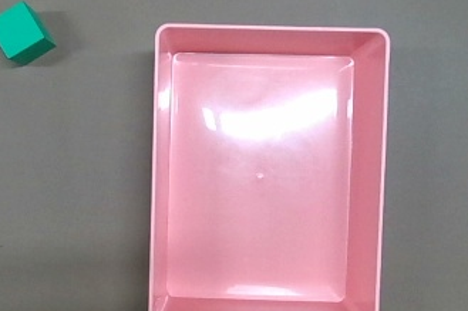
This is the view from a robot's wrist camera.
Prompt: Which direction, right or left, gets the pink tray at pixel 270,135 over to the green cube at pixel 20,33?
Response: left

Prompt: If the fingers spread to 4 cm, is the green cube at pixel 20,33 too wide for them?
Response: yes

Prompt: To get to the green cube at pixel 20,33, what vertical direction in the photo does the pink tray at pixel 270,135 need to move in?
Response: up

